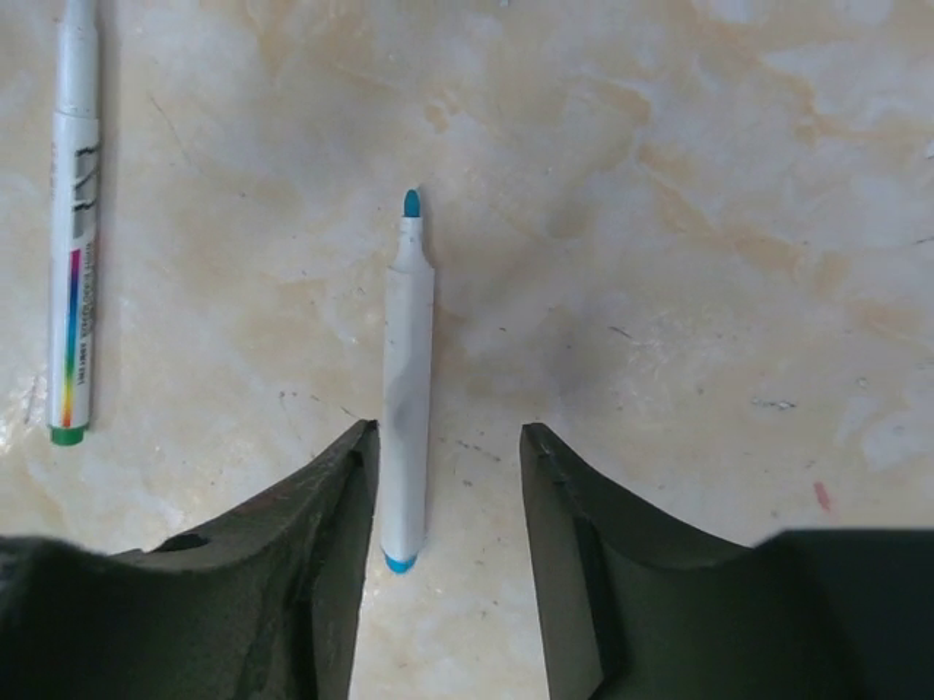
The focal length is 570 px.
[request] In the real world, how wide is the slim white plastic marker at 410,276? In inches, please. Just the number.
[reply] 0.5
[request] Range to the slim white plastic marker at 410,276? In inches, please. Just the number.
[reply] 6.1
